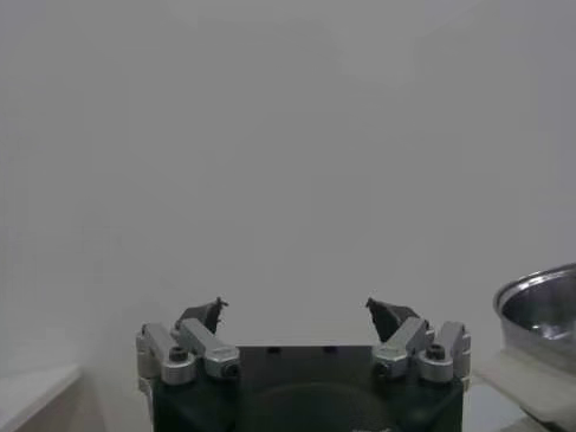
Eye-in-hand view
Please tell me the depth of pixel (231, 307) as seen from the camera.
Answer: Approx. 25.1 inches.
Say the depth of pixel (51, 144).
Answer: Approx. 24.2 inches.
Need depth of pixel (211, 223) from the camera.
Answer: Approx. 24.5 inches.
